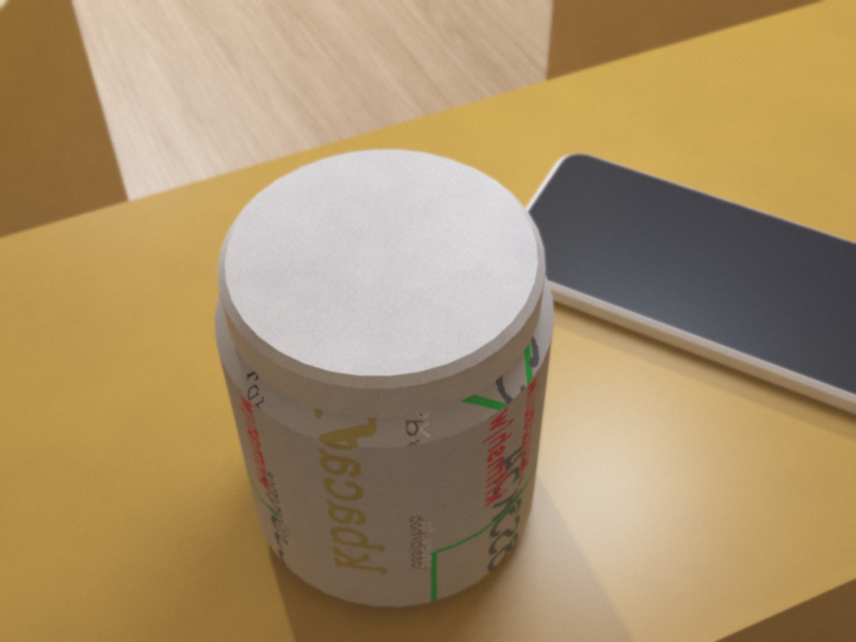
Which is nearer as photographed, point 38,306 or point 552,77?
point 38,306

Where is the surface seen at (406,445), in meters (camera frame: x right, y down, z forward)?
(-0.005, 0.029, 0.262)

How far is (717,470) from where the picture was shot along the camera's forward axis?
0.36m

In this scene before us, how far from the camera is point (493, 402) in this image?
268mm

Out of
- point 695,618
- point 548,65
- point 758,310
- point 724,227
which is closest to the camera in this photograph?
point 695,618

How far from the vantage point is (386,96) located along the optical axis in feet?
3.37

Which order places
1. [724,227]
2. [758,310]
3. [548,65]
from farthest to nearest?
[548,65], [724,227], [758,310]

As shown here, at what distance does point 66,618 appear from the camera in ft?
1.07

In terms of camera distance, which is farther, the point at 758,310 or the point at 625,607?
the point at 758,310

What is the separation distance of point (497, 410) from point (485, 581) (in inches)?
3.39

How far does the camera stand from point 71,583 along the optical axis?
0.34m

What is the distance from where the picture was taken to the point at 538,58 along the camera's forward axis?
1.06m

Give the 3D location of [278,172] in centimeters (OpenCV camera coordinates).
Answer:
(-5.9, -5.9, 45.1)

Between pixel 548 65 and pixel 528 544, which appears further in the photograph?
pixel 548 65

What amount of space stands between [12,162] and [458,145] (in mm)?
238

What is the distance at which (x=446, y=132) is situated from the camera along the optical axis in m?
0.47

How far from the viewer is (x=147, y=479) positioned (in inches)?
14.10

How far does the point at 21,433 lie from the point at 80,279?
6.8 cm

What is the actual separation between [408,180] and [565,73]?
1.791 feet

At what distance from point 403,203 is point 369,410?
0.190 ft

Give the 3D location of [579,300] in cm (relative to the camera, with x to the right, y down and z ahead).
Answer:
(5.3, -0.7, 39.7)

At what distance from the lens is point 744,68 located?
19.36 inches
